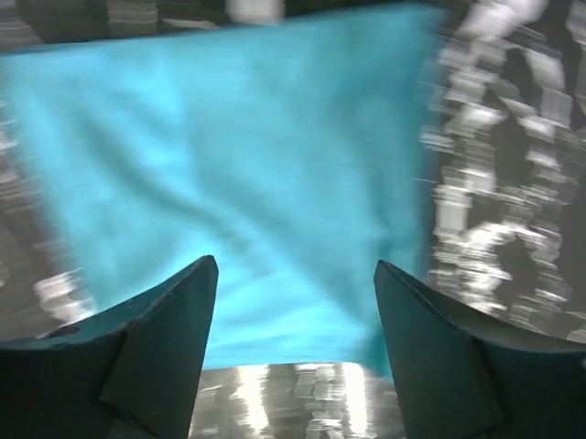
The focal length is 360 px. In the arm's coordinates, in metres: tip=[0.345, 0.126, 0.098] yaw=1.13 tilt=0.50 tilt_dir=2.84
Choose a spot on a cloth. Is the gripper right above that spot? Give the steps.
Cloth: at (263, 151)
Going straight down, the gripper lands at: (304, 203)
Offset right in the picture ≈ -0.026 m
Offset up in the picture ≈ 0.033 m
Picture right, in the arm's axes = (cos(yaw), sin(yaw)) = (cos(1.13), sin(1.13)) = (0.427, 0.904)
Picture up, in the arm's axes = (-sin(yaw), cos(yaw)) = (-0.904, 0.427)
Move = offset right × picture right + offset up × picture up = -0.026 × (0.427, 0.904) + 0.033 × (-0.904, 0.427) = (-0.041, -0.009) m
Target = tip + move = (0.345, 0.126) + (-0.041, -0.009) = (0.304, 0.117) m
Length of the move = √((-0.041)² + (-0.009)²) = 0.042 m
Lined up (within 0.02 m)? 0.042 ≥ 0.02, so no
